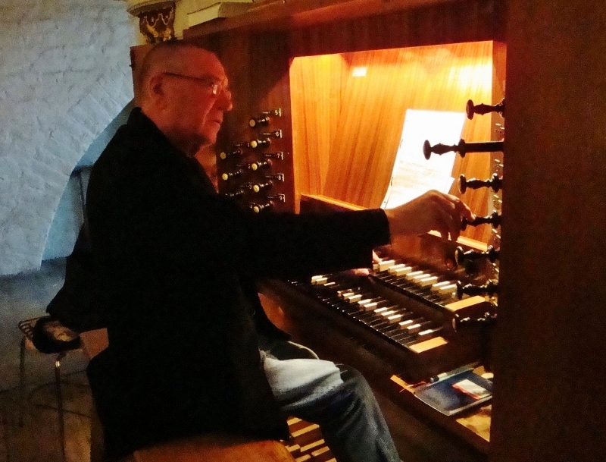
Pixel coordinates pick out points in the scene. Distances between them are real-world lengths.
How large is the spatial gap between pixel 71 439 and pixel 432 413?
72.9 inches

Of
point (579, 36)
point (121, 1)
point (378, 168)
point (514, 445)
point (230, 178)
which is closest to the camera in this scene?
point (579, 36)

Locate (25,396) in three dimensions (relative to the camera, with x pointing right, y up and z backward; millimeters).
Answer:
(-1352, -804, -2941)

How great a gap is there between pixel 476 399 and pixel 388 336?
10.5 inches

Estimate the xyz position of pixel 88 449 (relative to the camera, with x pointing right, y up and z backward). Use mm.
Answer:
(-890, -905, -2504)

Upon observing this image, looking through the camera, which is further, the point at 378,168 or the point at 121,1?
the point at 121,1

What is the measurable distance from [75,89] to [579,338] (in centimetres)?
422

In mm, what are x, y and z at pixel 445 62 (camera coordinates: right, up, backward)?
(359, 423, -1519)

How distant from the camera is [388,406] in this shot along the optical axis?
1956 millimetres

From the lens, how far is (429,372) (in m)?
1.14

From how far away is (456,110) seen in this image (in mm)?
1461

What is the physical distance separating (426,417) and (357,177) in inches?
28.5

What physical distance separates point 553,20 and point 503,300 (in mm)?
408

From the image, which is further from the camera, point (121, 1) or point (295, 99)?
point (121, 1)

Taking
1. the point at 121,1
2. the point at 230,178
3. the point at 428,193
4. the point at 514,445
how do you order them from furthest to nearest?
the point at 121,1 > the point at 230,178 > the point at 428,193 > the point at 514,445

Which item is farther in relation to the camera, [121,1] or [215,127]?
[121,1]

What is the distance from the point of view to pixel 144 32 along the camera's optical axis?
2.46 m

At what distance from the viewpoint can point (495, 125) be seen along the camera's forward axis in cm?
120

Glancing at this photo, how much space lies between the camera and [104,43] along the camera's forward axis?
4.39 metres

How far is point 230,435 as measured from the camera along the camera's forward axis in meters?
1.39

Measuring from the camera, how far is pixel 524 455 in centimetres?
94

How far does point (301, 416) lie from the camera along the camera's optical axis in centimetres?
146

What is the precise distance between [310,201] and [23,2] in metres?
3.22
